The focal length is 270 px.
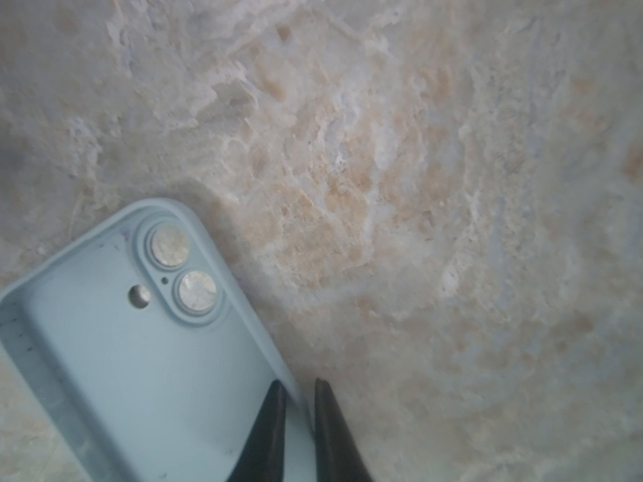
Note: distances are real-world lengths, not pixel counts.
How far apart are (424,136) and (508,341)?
0.256ft

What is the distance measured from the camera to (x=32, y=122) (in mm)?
83

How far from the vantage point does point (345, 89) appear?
0.094 m

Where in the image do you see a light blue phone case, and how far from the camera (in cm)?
(135, 354), 9.2 cm

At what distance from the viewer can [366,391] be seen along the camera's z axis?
4.06 inches

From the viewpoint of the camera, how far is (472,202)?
4.01 inches

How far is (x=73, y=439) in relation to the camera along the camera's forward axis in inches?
3.55

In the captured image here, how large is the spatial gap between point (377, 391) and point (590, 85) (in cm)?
12.7

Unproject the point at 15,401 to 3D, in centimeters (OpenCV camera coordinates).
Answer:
(-11.2, 5.5, 8.9)

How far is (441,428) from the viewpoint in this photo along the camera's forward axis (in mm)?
108

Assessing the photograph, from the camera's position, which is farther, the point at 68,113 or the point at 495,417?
the point at 495,417

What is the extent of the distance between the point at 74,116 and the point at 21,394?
9.6cm

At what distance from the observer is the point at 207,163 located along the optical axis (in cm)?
9.1

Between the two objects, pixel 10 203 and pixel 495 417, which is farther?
pixel 495 417

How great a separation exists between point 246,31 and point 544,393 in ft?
0.542

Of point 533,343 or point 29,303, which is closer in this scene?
point 29,303

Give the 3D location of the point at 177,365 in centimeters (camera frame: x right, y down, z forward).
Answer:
(-5.3, 4.2, 9.4)

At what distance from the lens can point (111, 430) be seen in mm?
94
